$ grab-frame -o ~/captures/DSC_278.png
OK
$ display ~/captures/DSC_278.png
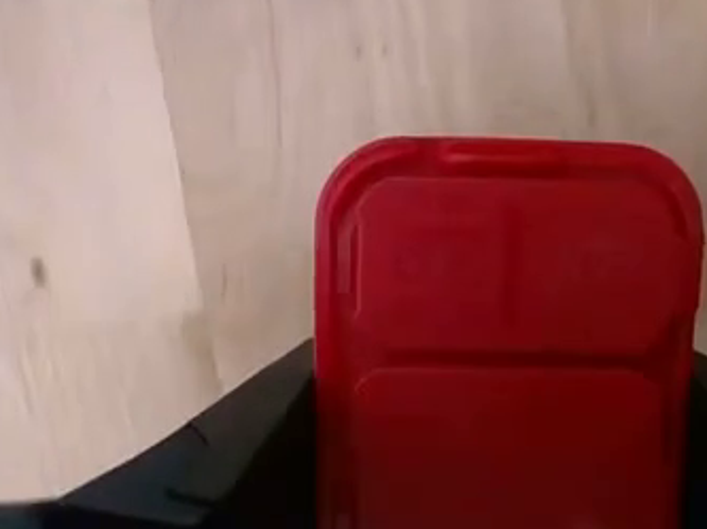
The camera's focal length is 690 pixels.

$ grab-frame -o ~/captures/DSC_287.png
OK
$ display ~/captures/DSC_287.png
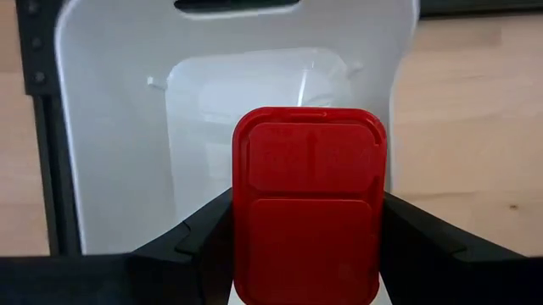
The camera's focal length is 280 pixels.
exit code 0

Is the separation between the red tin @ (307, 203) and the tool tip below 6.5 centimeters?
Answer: Yes
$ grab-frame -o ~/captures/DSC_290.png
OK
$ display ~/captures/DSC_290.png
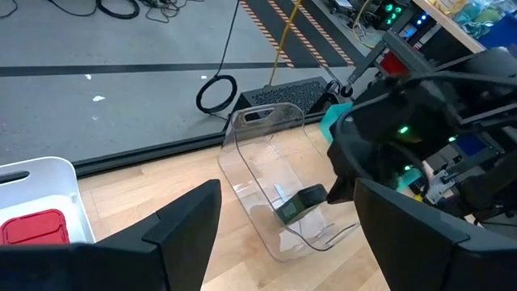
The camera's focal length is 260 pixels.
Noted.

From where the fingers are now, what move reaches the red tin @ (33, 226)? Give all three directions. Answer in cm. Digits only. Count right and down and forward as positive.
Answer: [-22.8, +10.0, +11.0]
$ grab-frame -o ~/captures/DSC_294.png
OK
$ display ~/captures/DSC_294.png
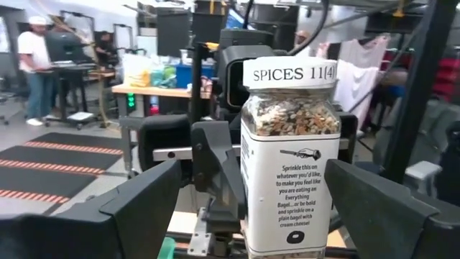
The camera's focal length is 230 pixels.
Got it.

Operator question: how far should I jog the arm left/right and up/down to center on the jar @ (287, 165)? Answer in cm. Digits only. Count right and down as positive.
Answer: [+1.5, -0.5]
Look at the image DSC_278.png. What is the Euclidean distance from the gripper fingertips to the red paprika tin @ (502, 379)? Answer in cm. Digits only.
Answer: 2.8
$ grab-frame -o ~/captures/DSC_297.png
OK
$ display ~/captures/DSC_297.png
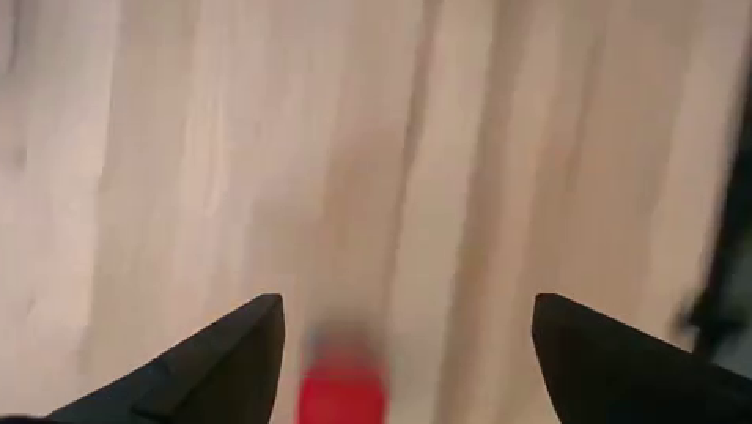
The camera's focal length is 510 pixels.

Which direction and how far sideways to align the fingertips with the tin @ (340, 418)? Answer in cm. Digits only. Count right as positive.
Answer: -2.0
